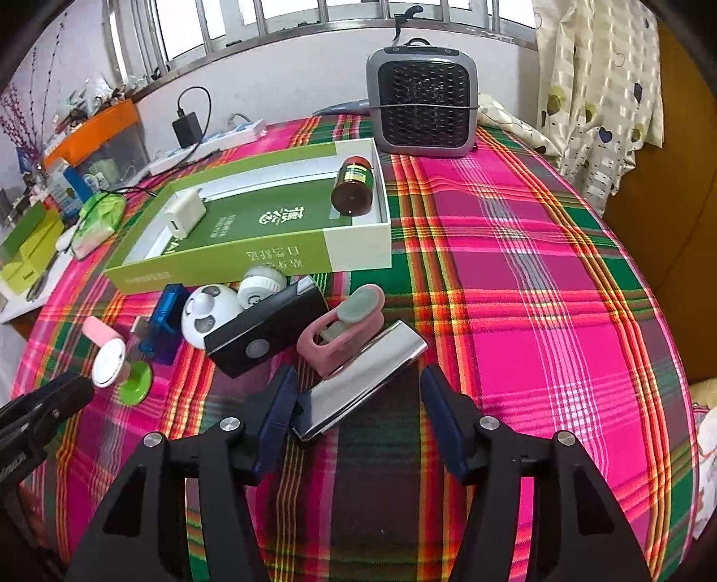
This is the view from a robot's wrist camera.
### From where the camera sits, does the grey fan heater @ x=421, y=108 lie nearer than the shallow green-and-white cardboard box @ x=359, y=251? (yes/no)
no

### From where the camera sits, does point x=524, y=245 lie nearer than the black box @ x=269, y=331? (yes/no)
no

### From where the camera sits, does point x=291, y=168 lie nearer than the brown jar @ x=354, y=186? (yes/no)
no

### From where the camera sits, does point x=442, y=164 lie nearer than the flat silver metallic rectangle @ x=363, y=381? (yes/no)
no

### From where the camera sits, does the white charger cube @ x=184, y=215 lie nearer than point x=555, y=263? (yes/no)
no

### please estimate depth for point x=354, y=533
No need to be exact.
Around 8 centimetres.

